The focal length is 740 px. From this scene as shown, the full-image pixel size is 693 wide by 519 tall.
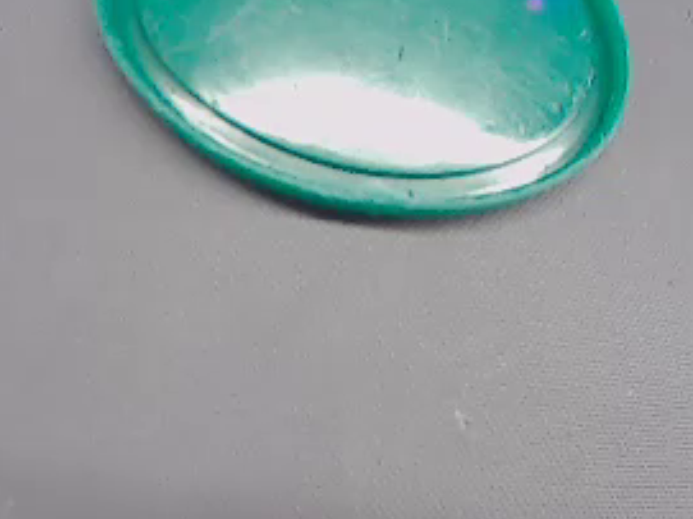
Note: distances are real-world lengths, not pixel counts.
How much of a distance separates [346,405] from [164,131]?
4.5 cm

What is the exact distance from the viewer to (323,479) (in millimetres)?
89

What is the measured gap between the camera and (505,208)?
0.10 m

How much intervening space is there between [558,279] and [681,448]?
3.3 centimetres

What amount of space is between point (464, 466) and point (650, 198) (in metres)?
0.05

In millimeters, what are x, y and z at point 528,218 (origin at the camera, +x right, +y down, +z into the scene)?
(26, -7, 99)

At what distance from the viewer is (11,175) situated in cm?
9.4

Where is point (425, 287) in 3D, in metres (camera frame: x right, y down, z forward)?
(0.010, 0.003, 0.095)

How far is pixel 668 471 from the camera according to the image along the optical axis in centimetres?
9.3

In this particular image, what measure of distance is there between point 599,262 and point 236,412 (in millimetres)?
57

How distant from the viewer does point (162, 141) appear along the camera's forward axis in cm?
9.7

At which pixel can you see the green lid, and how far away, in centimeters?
[366,19], 10.0 centimeters

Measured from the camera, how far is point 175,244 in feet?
0.31

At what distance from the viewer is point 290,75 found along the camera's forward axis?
0.317 ft

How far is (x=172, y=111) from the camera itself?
0.303 feet
